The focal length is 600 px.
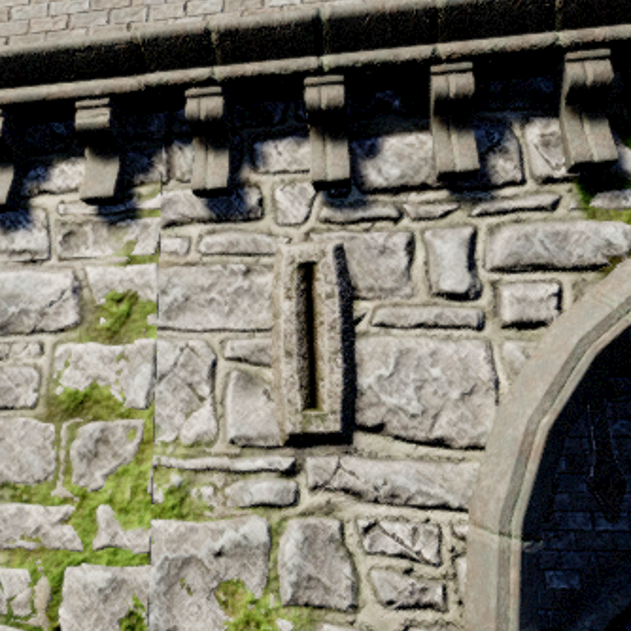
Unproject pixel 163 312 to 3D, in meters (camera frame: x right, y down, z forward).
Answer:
(-1.26, -0.05, 5.00)

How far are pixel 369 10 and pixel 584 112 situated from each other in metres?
1.85

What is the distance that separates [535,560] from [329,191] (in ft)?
9.79

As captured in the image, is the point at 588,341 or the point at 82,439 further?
the point at 82,439

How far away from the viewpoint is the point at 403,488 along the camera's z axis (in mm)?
4688

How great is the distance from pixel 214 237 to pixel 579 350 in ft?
9.46

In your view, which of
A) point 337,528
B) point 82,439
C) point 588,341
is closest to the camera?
point 588,341

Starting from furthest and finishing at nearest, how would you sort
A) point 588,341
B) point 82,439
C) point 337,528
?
point 82,439 > point 337,528 > point 588,341

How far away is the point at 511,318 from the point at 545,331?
25cm

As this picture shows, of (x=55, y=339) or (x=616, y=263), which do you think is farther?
(x=55, y=339)

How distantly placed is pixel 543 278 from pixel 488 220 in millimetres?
594

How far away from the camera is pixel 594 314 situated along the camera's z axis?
14.6ft

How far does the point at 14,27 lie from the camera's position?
489 cm

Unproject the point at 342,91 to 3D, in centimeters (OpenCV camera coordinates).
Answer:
(22, -179, 460)

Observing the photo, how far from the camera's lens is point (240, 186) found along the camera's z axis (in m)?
5.02

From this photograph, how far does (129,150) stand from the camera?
520 cm

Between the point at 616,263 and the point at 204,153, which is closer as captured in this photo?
the point at 616,263

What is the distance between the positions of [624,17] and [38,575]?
20.3 feet

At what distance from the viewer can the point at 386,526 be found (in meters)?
4.68

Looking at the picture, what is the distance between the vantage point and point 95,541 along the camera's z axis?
16.2ft

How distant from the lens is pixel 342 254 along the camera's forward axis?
4843 millimetres

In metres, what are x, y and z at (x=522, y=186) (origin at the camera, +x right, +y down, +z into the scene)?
(1.63, -1.04, 4.76)

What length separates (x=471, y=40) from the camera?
4.54 meters
